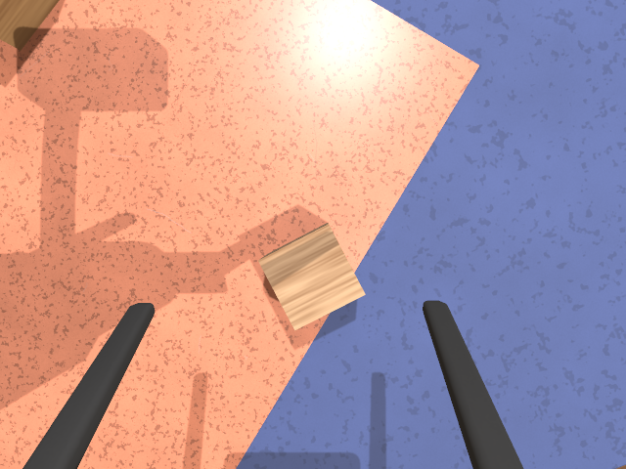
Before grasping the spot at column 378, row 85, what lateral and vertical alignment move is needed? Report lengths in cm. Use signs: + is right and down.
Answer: (+3.8, -3.8)
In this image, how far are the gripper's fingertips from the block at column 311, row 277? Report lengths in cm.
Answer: 6.3
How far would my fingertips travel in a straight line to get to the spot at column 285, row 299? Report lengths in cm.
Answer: 6.4
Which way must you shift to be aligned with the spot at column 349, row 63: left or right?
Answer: right
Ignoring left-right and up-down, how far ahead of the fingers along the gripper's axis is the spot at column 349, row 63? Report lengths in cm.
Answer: 13.3
